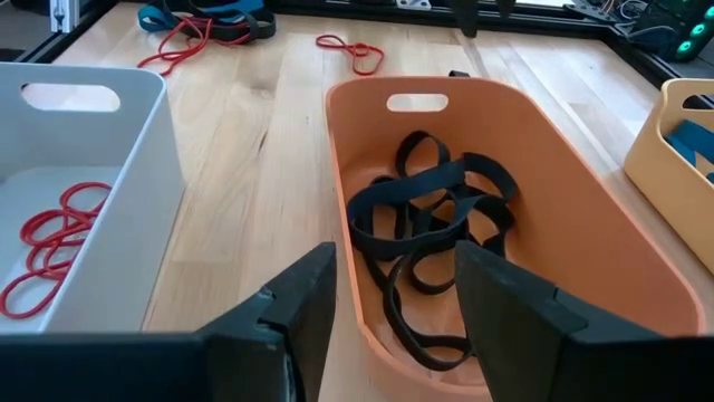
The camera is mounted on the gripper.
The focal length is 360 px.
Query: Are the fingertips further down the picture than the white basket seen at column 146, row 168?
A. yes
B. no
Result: A
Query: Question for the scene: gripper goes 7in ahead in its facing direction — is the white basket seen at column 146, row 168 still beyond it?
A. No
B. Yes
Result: A
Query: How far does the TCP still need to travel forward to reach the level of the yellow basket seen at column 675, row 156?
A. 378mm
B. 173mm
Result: B
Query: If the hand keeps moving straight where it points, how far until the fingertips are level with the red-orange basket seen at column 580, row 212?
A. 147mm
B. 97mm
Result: B
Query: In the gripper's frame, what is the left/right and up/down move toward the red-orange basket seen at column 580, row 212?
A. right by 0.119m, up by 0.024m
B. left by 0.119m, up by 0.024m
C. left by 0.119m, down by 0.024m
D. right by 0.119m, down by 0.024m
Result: D
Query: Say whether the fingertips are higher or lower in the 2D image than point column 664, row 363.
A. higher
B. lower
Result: A
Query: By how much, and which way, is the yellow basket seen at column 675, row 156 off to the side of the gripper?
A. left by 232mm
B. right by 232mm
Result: B
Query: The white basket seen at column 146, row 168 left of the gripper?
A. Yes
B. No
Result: A
